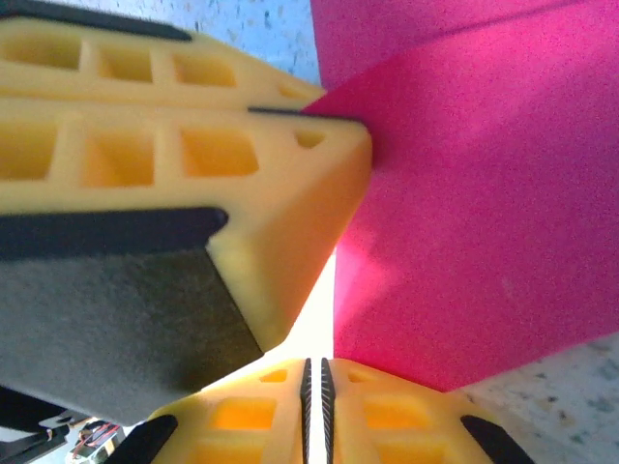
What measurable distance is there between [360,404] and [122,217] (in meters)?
0.051

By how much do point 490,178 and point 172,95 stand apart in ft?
0.163

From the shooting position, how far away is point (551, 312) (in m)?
0.056

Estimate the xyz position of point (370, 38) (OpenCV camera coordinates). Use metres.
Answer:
(0.011, -0.035, 0.067)

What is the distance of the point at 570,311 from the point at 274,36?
80 millimetres

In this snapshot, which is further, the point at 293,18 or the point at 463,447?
the point at 293,18

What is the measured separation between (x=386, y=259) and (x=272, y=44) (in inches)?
2.22

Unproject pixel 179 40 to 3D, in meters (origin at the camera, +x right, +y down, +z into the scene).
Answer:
(-0.023, -0.035, 0.066)

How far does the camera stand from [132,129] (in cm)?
4.8

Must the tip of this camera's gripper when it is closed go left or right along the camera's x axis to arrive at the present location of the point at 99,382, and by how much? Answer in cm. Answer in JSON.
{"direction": "left", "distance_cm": 3.2}

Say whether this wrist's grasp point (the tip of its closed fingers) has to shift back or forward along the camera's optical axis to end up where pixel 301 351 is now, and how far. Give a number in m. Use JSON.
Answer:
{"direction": "forward", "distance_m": 0.026}

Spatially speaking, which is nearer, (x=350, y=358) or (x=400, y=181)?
(x=400, y=181)

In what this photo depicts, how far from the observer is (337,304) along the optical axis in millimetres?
91

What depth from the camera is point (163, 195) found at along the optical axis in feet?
0.138

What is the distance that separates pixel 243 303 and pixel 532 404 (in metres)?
0.054

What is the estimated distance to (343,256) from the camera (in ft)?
0.282

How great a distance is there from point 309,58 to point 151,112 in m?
0.042

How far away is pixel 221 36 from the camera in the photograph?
0.336ft

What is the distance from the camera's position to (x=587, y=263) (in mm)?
52

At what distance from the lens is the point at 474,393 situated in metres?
0.074

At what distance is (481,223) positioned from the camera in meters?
0.061

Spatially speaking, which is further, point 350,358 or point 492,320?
point 350,358

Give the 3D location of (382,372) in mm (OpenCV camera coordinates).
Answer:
(15, 29, 79)

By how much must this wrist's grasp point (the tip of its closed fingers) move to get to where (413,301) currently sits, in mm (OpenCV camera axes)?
(18, -22, -20)

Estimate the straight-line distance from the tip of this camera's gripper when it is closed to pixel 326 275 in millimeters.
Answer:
25
